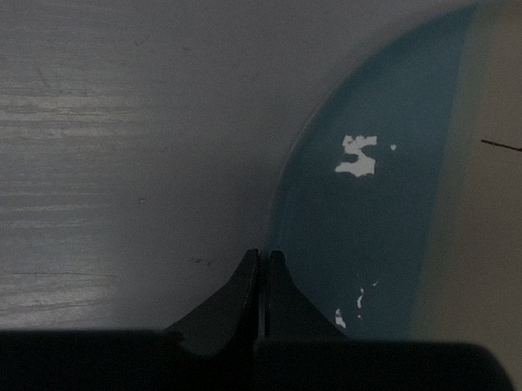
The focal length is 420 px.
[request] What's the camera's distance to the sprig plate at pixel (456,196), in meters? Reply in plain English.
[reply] 0.154 m or so.
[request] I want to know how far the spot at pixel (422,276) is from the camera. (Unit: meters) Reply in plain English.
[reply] Approximately 0.154 m.
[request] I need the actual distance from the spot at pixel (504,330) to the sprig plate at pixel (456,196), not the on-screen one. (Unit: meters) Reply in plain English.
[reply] It's about 0.060 m.
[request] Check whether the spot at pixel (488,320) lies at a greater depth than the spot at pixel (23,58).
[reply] yes
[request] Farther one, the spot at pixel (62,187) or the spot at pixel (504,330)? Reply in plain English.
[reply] The spot at pixel (504,330) is further away.
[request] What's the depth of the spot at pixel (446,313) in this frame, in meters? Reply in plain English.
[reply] About 0.157 m from the camera.
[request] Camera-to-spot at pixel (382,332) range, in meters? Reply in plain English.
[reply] It's about 0.156 m away.
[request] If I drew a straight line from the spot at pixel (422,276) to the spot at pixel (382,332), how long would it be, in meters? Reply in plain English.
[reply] That's roughly 0.026 m.
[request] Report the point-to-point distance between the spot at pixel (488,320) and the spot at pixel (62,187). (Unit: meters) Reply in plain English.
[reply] I get 0.166 m.
